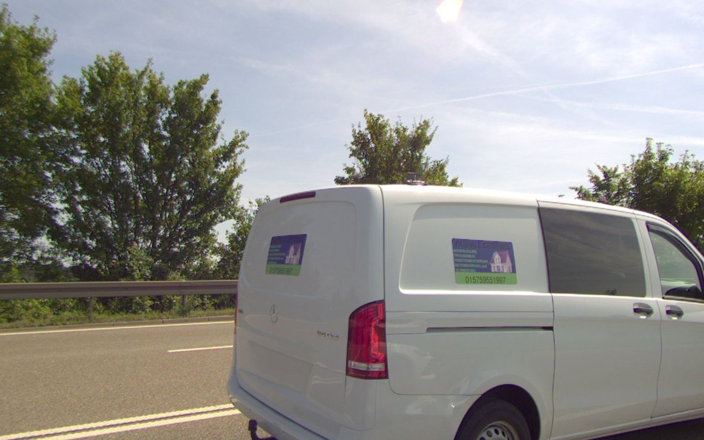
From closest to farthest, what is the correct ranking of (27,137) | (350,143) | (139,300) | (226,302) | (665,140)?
(139,300) → (226,302) → (27,137) → (350,143) → (665,140)

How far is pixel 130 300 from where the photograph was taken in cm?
196

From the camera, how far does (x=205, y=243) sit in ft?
7.18

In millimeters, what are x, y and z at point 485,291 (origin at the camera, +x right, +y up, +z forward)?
(742, -388, 2990)

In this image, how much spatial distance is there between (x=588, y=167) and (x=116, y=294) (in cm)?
3014

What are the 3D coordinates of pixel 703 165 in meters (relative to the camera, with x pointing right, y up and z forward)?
(17.78, 2.61, 28.40)

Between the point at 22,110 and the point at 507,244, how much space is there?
13877mm

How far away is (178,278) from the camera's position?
2071 millimetres

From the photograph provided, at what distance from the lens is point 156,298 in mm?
2018

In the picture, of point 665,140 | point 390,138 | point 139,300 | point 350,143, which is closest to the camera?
point 139,300

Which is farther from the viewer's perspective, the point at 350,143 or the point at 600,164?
the point at 600,164

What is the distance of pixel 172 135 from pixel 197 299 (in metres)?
13.8

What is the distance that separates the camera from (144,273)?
202 centimetres

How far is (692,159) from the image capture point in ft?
98.1

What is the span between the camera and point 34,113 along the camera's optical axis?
12802 millimetres

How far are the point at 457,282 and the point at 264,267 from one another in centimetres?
123

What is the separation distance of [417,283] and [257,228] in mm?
934

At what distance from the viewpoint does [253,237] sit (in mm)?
2306

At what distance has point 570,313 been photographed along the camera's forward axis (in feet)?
11.4

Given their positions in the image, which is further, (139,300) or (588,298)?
(588,298)

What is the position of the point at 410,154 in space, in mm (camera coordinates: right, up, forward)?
(2102, 2294, 19487)

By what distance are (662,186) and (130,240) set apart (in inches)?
1199

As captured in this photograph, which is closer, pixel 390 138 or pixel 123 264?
pixel 123 264
